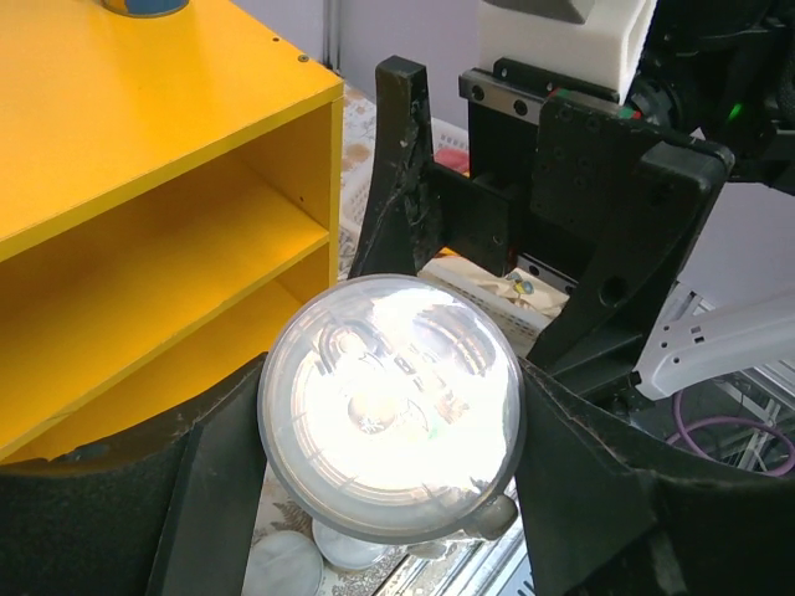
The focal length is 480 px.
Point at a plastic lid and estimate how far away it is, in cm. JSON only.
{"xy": [390, 385], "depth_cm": 11.4}
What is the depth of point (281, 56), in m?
0.350
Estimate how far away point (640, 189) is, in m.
0.137
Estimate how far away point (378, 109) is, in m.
0.198
